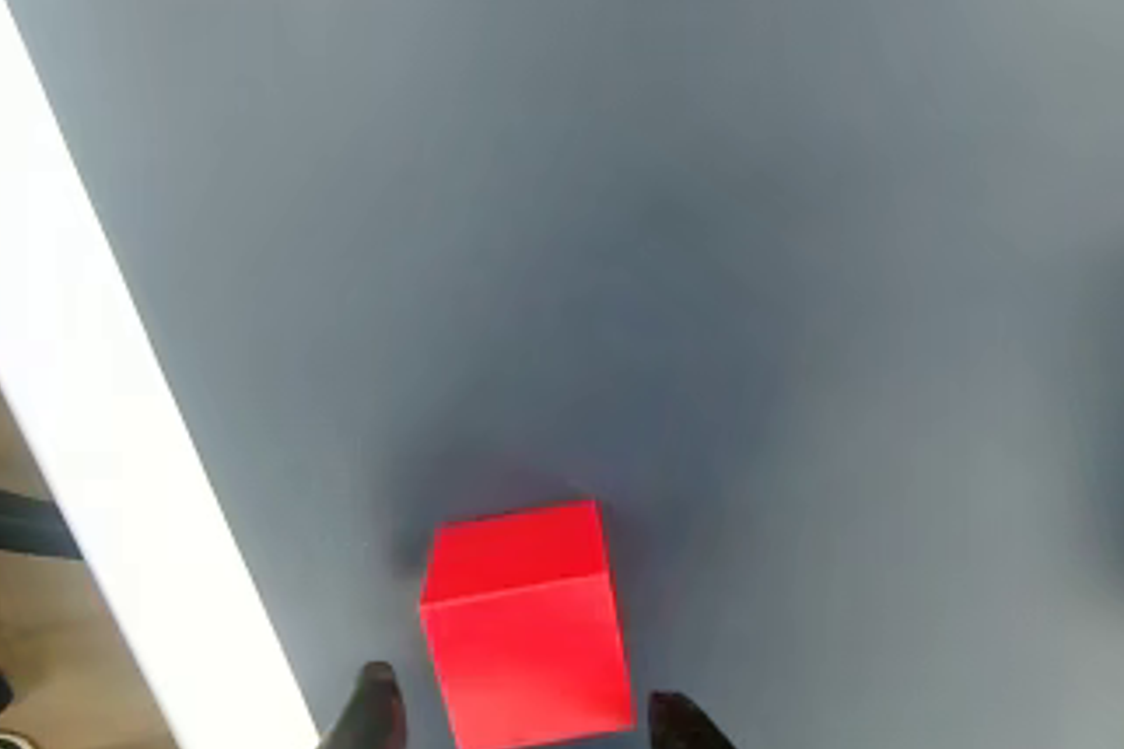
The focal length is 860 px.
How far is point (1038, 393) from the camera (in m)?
0.17
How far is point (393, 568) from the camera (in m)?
0.17
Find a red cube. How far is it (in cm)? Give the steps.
Position in the image: (519, 596)
Opposite edges: (430, 646), (613, 614)
Size in pixels = √((613 − 430)² + (646 − 614)²) = 186 px
True size ≈ 3.0 cm
Distance = focal length × true size ÷ size in pixels = 860 × 3.0 ÷ 186 = 13.9 cm
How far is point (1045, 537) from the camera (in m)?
0.18
